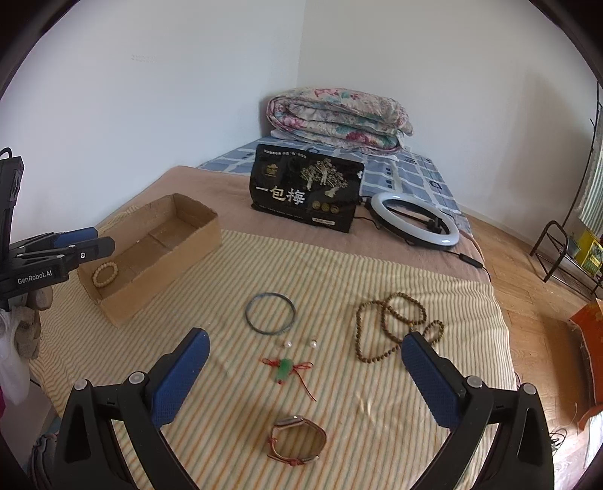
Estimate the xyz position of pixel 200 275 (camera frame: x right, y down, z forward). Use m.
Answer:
(-0.166, 0.021, 0.352)

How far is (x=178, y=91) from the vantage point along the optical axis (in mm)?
521

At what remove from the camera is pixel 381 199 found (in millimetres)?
567

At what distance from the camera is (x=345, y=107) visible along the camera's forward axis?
35.73 inches

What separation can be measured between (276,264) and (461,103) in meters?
1.627

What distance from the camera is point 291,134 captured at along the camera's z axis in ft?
3.568

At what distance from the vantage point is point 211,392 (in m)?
0.223

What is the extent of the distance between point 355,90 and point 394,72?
300mm

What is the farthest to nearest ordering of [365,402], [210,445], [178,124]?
[178,124] > [365,402] > [210,445]

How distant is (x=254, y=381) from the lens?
241 millimetres

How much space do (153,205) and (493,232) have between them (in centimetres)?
200.9

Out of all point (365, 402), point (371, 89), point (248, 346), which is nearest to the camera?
point (365, 402)

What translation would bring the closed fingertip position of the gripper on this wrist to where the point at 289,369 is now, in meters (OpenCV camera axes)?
(-0.017, 0.089, 0.124)

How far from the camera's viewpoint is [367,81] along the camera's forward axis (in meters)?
1.131

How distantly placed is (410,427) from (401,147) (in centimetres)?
114.7

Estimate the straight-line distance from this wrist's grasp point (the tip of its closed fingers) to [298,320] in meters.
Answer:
0.186

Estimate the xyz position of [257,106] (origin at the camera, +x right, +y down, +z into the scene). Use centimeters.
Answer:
(-23.7, -81.7, 99.5)

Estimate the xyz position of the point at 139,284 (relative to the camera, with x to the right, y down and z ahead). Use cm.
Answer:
(-22.8, 3.0, 26.5)

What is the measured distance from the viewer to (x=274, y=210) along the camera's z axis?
502 millimetres

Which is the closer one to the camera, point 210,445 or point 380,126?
point 210,445

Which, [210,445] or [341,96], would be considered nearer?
[210,445]

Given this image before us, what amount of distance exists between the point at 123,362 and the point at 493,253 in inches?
67.44

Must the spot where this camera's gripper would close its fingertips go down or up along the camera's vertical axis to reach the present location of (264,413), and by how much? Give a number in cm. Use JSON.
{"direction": "down", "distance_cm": 12.9}

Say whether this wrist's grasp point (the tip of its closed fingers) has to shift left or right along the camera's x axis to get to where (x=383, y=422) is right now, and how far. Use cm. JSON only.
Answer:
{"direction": "right", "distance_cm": 9.3}

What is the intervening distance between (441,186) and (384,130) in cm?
37.7

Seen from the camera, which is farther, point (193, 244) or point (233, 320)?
point (193, 244)

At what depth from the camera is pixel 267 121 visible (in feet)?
3.741
